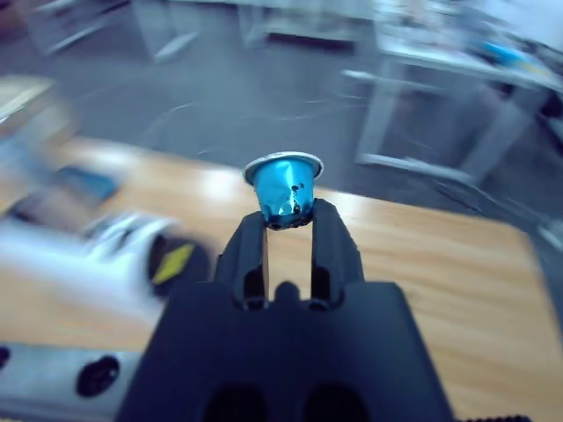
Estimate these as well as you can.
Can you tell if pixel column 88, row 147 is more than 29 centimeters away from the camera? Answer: Yes
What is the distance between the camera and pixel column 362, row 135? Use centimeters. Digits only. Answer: 201.8
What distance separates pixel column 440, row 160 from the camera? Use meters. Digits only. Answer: 1.911
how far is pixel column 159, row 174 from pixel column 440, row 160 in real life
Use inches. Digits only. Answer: 76.6
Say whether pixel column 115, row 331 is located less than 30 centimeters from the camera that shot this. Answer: No
